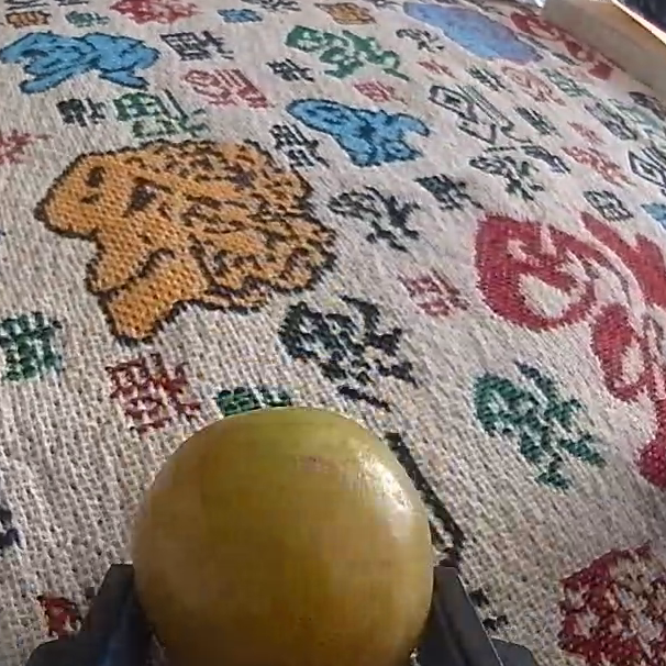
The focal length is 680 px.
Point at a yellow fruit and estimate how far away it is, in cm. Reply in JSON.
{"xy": [284, 546], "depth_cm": 9.4}
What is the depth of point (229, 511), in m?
0.097
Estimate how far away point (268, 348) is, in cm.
18.1
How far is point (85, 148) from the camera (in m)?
0.225
